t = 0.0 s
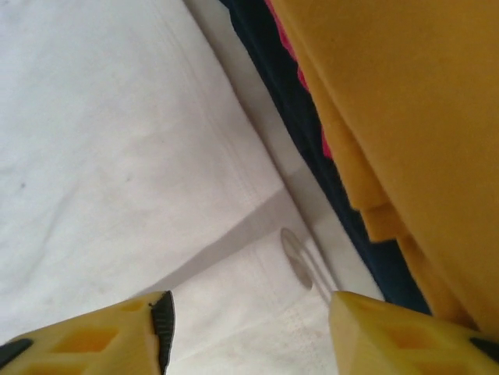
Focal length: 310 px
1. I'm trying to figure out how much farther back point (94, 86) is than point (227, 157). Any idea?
Approx. 0.9 in.
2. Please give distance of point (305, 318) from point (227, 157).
Approx. 3.4 in.
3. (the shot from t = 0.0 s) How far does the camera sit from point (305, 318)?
Approx. 5.7 in.
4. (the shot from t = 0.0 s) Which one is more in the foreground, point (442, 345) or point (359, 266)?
Point (442, 345).
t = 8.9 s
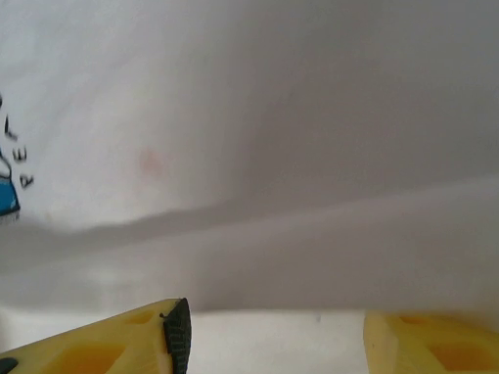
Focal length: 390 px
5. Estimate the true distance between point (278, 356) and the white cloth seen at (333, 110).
Approx. 2.8 in.
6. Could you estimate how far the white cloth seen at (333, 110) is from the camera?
Approx. 3.4 in.
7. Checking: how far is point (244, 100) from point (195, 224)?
Approx. 1.6 in.
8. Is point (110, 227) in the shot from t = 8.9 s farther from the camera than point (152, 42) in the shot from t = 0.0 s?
No.
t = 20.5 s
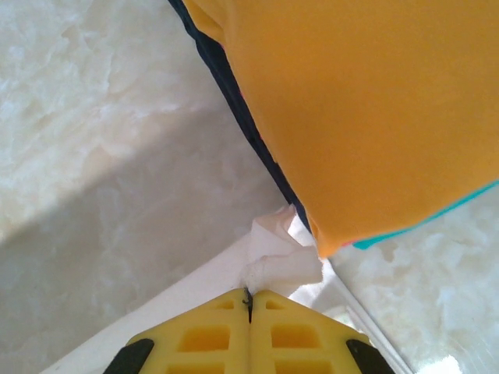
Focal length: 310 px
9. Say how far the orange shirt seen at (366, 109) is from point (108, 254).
Approx. 7.9 in.
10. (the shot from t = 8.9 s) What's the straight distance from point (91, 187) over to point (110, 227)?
Approx. 0.6 in.
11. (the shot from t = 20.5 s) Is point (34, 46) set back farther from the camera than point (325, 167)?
Yes.
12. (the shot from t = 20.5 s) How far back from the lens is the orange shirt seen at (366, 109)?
Approx. 4.0 in.
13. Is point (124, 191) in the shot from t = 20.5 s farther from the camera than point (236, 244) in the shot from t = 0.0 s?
Yes.
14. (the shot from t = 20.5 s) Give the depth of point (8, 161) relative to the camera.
Approx. 9.5 in.
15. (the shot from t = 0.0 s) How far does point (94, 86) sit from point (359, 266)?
Approx. 7.0 in.
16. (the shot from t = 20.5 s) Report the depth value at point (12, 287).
Approx. 9.3 in.
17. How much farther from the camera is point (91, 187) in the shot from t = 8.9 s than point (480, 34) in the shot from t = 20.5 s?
1.8 in.
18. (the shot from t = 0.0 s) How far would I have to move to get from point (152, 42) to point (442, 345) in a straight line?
Approx. 7.2 in.
